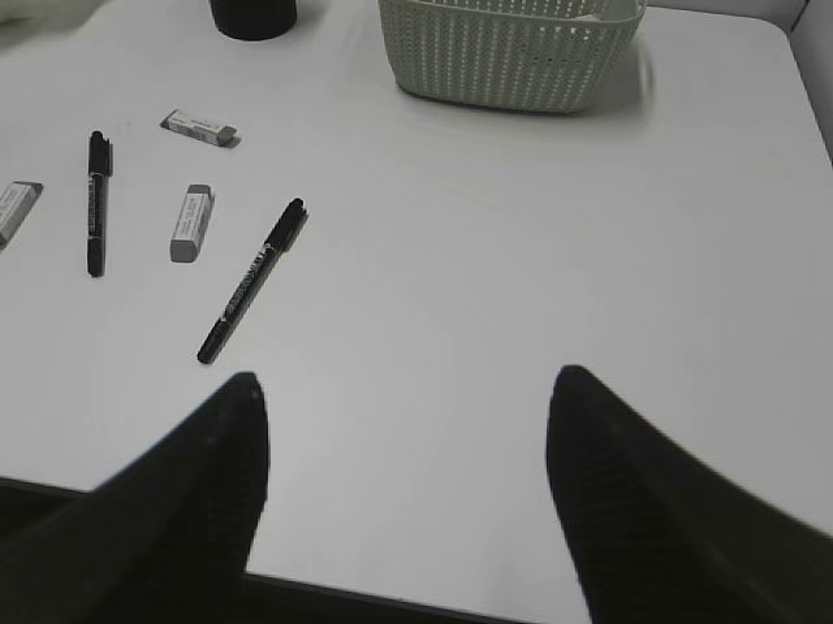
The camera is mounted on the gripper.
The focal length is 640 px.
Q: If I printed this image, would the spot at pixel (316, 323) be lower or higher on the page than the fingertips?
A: Higher.
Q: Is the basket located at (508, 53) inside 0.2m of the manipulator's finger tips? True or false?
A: False.
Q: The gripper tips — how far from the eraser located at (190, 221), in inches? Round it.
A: 14in.
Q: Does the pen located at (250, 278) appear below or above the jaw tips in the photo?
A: Above.
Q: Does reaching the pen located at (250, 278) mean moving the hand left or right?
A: Left.
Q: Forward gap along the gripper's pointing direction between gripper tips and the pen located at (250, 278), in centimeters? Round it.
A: 27cm.
